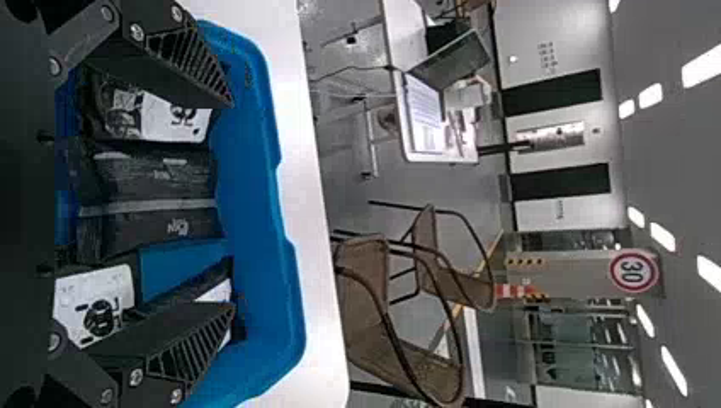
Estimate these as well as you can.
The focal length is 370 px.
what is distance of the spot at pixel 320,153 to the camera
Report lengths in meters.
1.98
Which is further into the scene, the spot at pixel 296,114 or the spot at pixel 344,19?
spot at pixel 344,19
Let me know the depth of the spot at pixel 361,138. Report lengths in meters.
2.42
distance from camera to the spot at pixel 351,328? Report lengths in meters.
1.30
